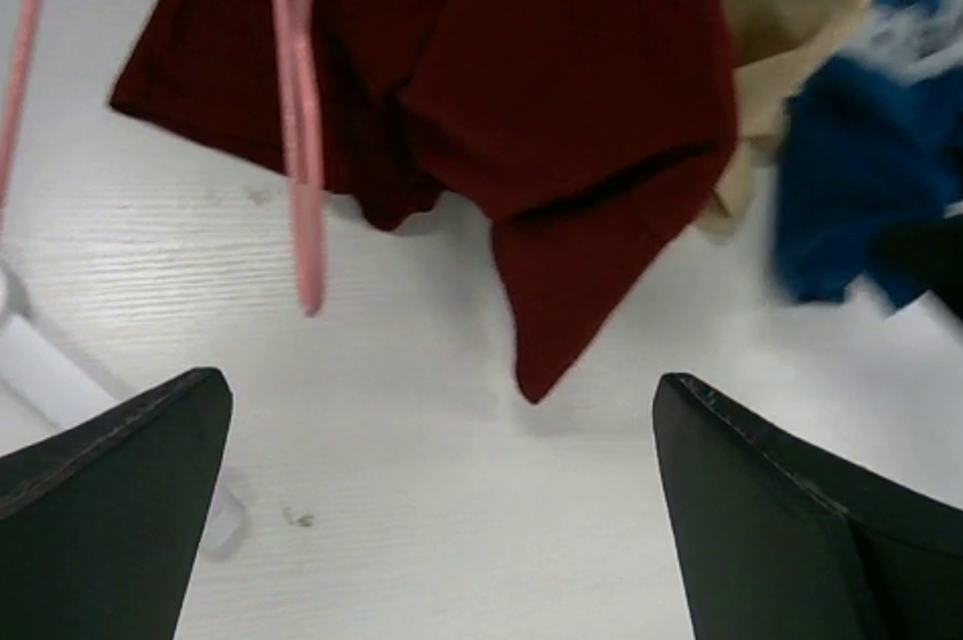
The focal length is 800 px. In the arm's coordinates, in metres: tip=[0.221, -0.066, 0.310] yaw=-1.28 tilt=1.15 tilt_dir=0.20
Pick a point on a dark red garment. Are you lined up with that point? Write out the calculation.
Dark red garment: at (495, 41)
Where the gripper would land if it went straight down: (343, 464)
Offset right in the picture ≈ 0.037 m
Offset up in the picture ≈ 0.145 m
Picture right, in the arm's axes = (cos(yaw), sin(yaw)) = (cos(-1.28), sin(-1.28)) = (0.287, -0.958)
Picture up, in the arm's axes = (-sin(yaw), cos(yaw)) = (0.958, 0.287)
Move = offset right * picture right + offset up * picture up = 0.037 * (0.287, -0.958) + 0.145 * (0.958, 0.287) = (0.150, 0.006) m
New position = tip + move = (0.221, -0.066) + (0.150, 0.006) = (0.371, -0.060) m
Distance to move = sqrt(0.150^2 + 0.006^2) = 0.150 m
Lined up (within 0.02 m)? 0.150 >= 0.02, so no
